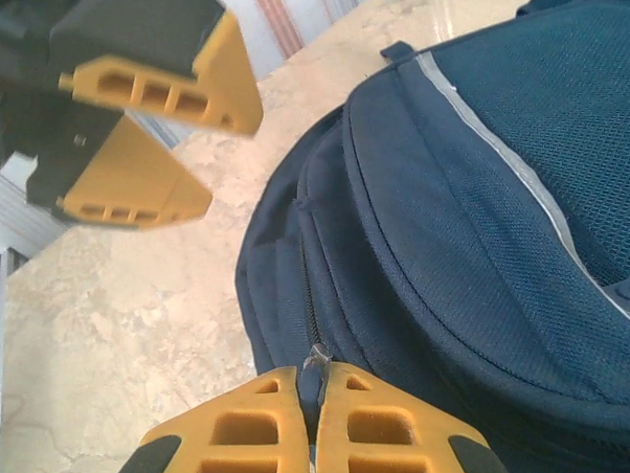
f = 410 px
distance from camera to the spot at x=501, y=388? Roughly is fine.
approximately 103 millimeters
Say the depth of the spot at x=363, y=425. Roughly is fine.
approximately 72 millimeters
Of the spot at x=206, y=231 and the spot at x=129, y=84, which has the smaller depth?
the spot at x=129, y=84
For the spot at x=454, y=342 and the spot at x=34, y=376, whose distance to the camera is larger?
the spot at x=34, y=376
